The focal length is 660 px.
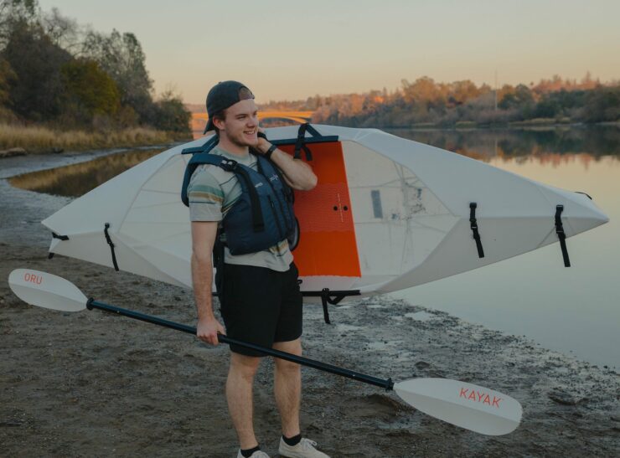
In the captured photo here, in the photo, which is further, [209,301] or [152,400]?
[152,400]

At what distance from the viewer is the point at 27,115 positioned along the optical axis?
4216 centimetres

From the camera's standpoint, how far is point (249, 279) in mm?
2912

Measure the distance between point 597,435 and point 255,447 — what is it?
190 centimetres

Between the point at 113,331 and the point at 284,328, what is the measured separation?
2575 mm

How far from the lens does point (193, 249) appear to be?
112 inches

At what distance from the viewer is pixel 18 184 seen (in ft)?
59.5

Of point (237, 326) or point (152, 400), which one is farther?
point (152, 400)

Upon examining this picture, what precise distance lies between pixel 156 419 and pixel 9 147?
28.8 meters

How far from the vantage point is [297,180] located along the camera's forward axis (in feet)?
10.4

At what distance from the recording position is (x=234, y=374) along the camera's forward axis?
3053 mm

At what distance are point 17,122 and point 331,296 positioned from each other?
122 ft

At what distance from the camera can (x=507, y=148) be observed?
4009 cm

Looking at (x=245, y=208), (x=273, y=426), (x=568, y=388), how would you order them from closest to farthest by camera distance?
(x=245, y=208)
(x=273, y=426)
(x=568, y=388)

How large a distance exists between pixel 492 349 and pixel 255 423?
7.73 feet

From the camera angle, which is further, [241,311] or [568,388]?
[568,388]

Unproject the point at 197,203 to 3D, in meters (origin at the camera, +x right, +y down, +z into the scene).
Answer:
(-0.48, -0.11, 2.80)

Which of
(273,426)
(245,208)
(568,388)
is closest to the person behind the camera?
(245,208)

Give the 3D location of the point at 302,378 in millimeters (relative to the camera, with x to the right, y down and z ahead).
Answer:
(-47, 983, 4344)

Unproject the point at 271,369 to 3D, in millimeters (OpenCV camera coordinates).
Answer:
(-258, 951, 4477)

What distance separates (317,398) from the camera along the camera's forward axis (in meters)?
4.03

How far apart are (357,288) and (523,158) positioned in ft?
94.3

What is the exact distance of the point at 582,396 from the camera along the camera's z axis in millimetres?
4207
